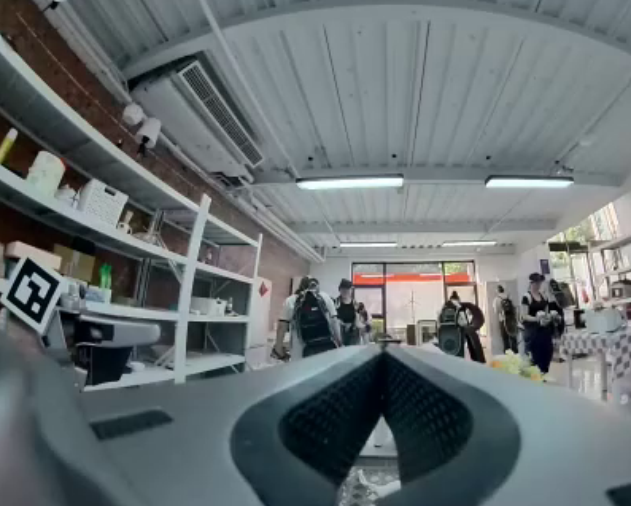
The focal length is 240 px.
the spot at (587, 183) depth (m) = 1.80
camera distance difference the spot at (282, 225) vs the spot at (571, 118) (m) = 2.89
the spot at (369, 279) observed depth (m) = 5.06
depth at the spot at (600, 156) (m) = 1.47
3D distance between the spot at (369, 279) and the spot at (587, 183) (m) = 4.33
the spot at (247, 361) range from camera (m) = 2.73
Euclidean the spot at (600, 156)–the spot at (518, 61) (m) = 2.07
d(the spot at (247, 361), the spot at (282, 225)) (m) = 2.21
